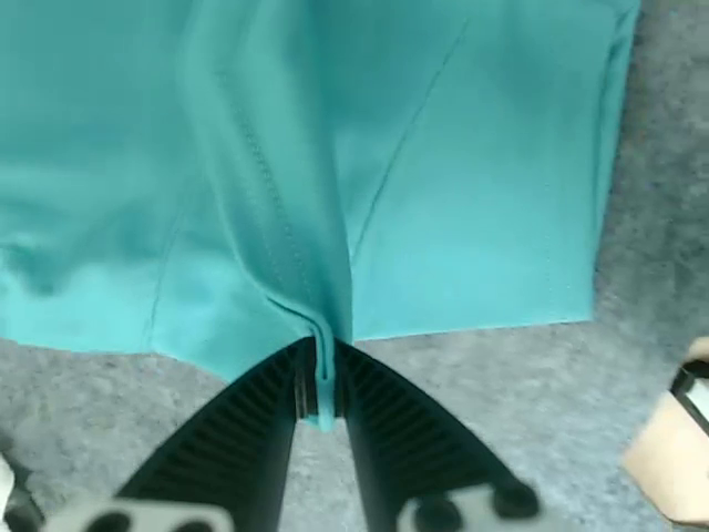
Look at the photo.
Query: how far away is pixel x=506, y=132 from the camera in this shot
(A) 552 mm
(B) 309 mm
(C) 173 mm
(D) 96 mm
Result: (C) 173 mm
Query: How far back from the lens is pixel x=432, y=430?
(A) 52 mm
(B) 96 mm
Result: (B) 96 mm
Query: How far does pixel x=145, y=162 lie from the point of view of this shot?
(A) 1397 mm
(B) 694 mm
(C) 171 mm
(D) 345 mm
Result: (C) 171 mm
